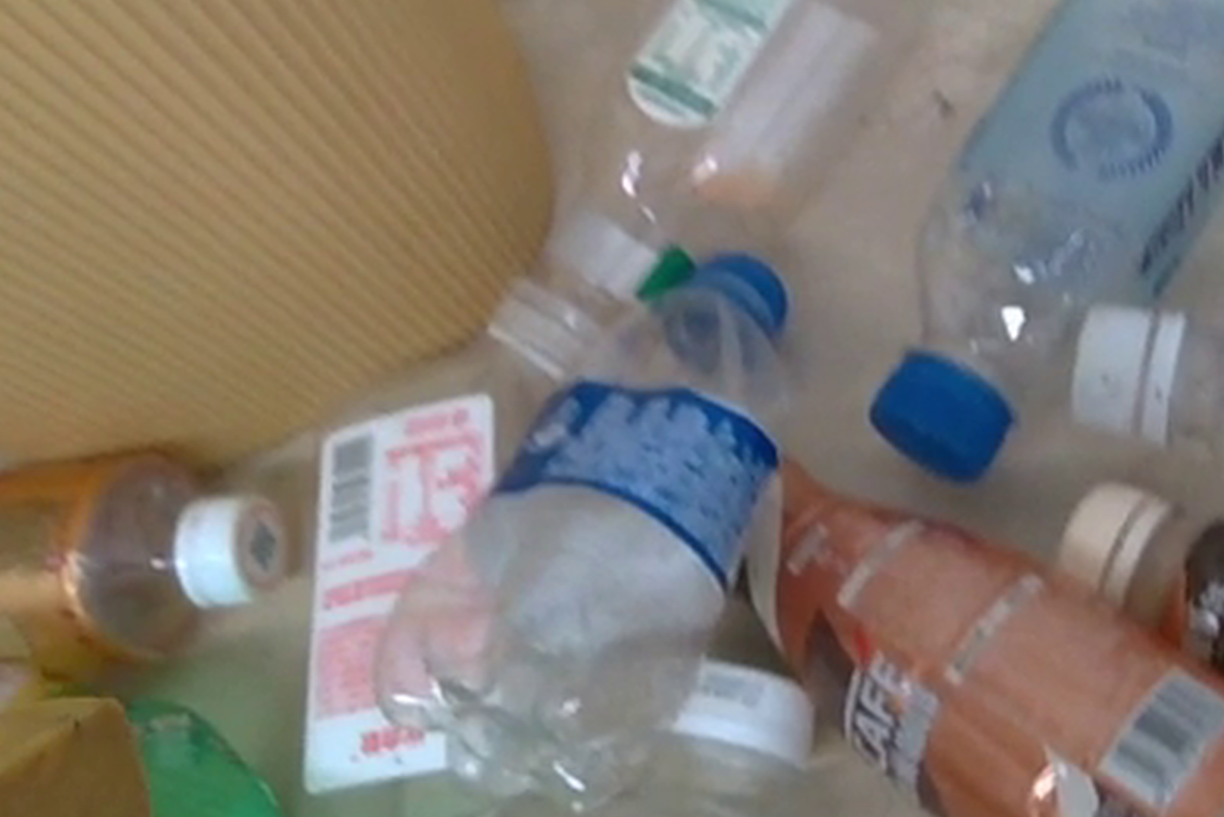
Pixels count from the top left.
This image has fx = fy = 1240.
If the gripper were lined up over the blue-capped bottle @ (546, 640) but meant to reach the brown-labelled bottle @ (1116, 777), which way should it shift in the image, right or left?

right

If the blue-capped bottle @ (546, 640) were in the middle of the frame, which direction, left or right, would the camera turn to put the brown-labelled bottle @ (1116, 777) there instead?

right

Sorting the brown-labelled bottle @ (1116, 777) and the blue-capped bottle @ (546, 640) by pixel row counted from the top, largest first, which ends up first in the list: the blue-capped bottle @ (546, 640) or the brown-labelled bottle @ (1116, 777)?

the brown-labelled bottle

